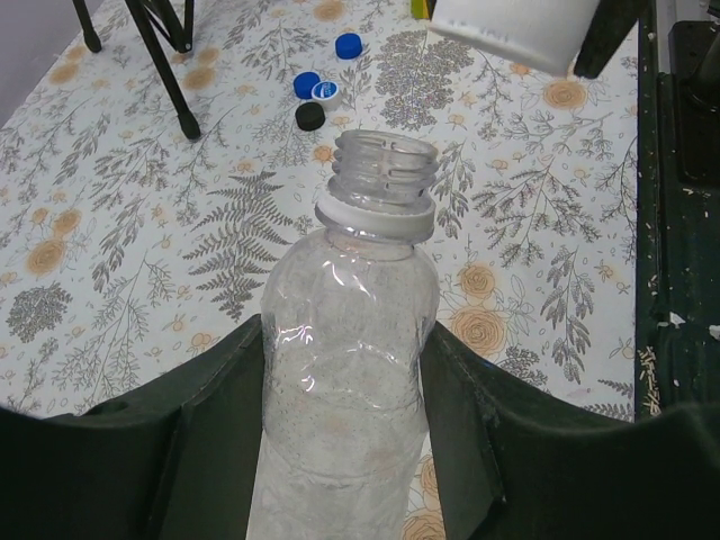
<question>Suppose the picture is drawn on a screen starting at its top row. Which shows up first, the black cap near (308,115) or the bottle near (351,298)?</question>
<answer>The black cap.</answer>
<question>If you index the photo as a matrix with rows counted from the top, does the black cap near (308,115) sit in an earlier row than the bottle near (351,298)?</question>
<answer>Yes.</answer>
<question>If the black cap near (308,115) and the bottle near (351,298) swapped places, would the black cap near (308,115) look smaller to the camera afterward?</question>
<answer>No.</answer>
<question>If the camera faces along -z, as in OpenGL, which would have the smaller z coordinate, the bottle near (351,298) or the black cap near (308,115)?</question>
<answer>The black cap.</answer>
